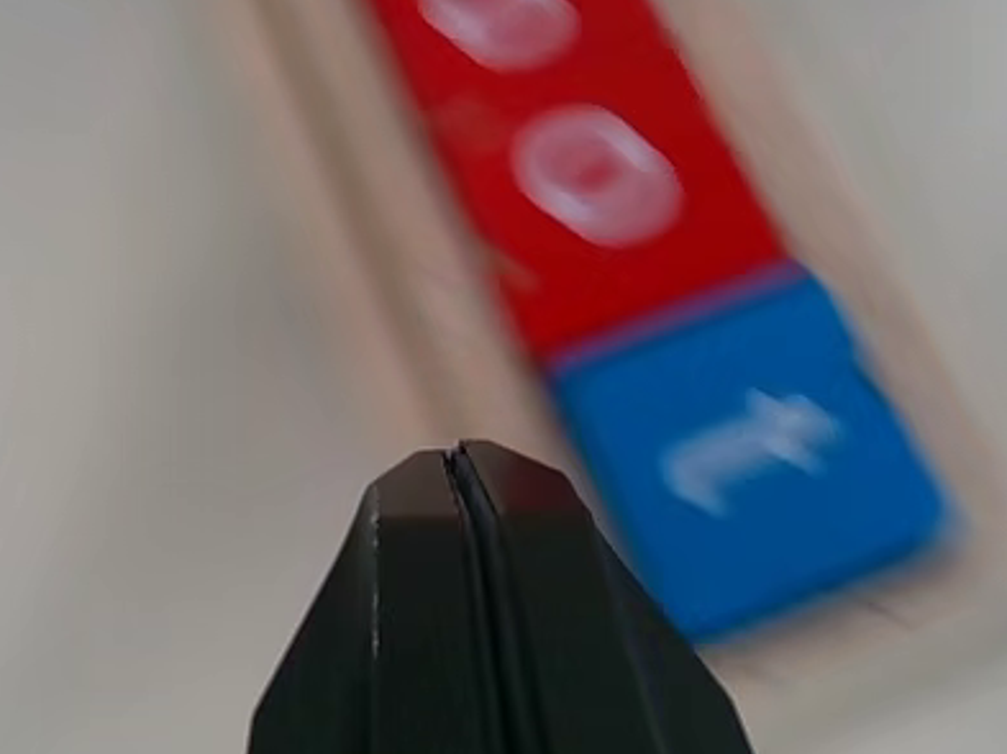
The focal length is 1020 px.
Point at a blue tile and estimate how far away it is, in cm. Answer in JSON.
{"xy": [762, 475], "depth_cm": 10.2}
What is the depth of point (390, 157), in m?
0.118
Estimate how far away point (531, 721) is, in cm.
6.1
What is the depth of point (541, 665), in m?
0.063
